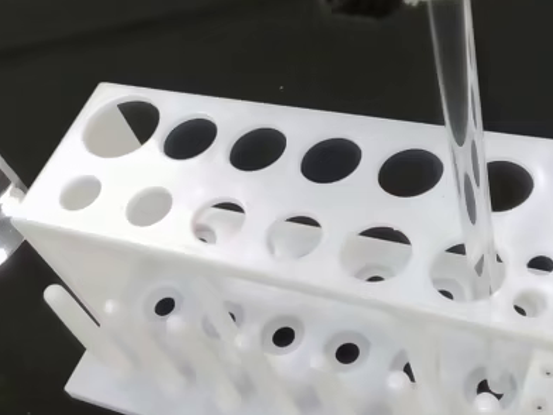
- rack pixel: [371, 295]
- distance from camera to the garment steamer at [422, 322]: Not visible.
